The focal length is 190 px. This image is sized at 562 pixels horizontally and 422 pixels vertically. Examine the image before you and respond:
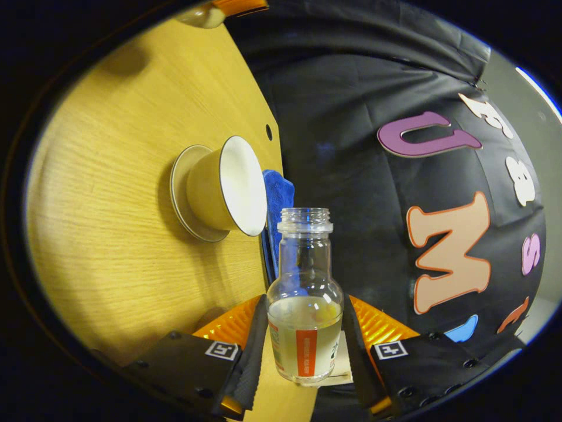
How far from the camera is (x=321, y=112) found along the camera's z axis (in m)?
0.556

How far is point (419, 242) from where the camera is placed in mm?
400

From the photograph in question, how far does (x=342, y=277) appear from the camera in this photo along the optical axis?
47.4 cm

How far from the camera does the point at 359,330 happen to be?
0.263 feet

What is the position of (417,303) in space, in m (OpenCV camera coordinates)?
(0.373, 0.299, 0.359)

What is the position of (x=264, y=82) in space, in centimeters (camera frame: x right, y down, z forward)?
(-8.9, -57.0, 57.2)

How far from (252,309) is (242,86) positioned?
1.774 ft

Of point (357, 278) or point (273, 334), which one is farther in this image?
point (357, 278)

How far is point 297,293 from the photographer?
0.360 ft

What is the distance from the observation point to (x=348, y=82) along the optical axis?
50.1 cm

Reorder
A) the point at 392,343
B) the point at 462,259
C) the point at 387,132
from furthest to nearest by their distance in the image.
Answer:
the point at 387,132 → the point at 462,259 → the point at 392,343

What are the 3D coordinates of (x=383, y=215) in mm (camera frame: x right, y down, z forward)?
(284, 15, 463)

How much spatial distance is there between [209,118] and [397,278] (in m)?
0.593

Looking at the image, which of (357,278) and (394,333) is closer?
(394,333)

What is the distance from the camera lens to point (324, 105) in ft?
1.781

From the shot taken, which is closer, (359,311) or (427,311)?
(359,311)

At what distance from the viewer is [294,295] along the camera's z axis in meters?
0.109

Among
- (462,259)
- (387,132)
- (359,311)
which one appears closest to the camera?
(359,311)

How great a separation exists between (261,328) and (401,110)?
29.77 inches

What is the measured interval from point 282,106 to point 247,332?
71.8 cm

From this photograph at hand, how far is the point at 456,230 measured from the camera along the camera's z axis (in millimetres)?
354

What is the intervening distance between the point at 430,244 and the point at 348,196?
0.292 m

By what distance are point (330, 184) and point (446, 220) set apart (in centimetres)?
38.0
